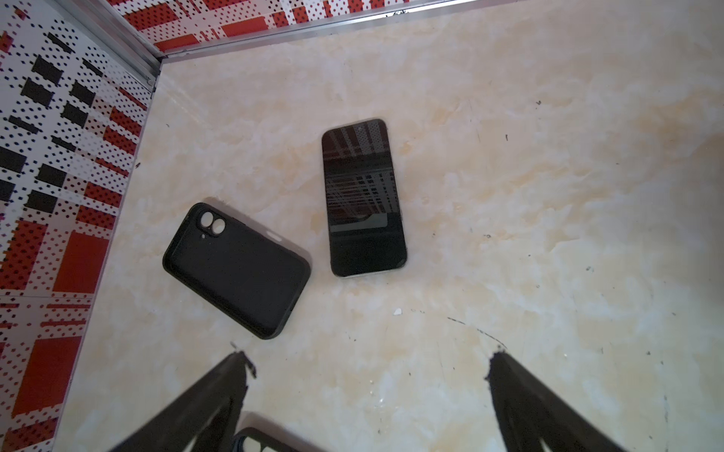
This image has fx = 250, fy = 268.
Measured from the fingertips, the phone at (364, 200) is 16.4 centimetres away.
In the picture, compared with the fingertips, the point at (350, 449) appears lower.
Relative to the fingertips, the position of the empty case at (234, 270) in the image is higher.
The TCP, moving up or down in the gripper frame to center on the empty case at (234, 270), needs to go 6.4 centimetres down.
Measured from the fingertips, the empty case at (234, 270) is 20.4 centimetres away.
